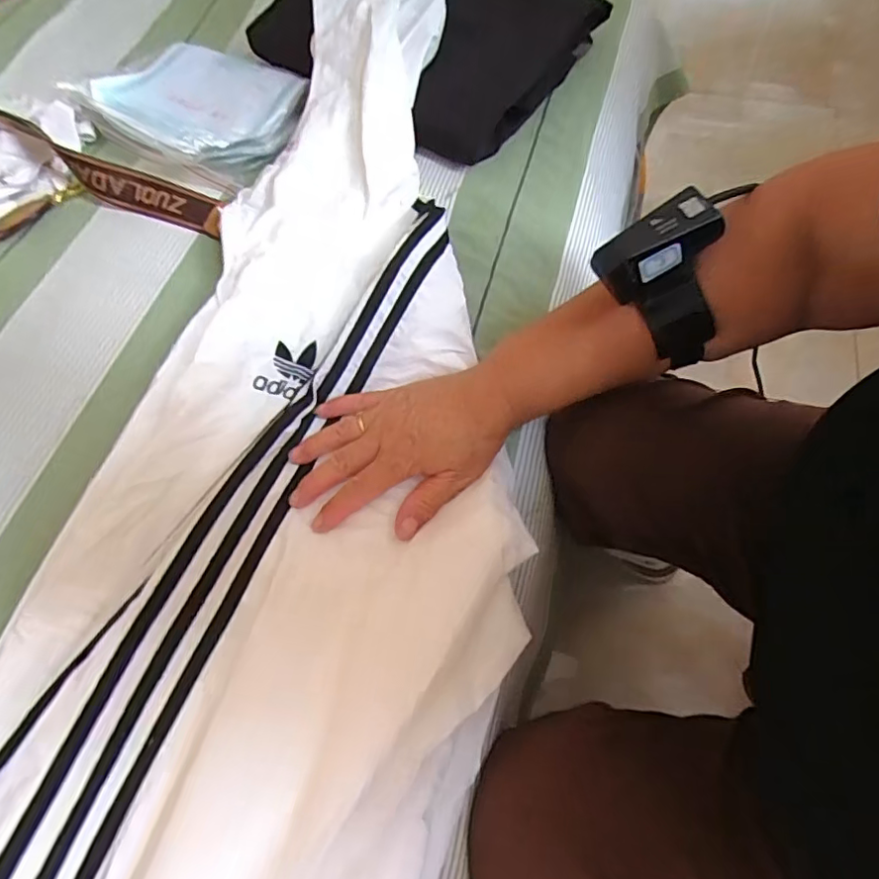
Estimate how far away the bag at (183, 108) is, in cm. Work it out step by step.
Edge pixels: (59, 84), (276, 157)
Physical size ≈ 23.3 cm
Size in pixels = √((276 − 59)² + (157 − 84)²) = 229 px
Focal length ≈ 570 px
Depth = focal length × physical size / size in pixels = 570 × 23.3 / 229 = 58.0 cm
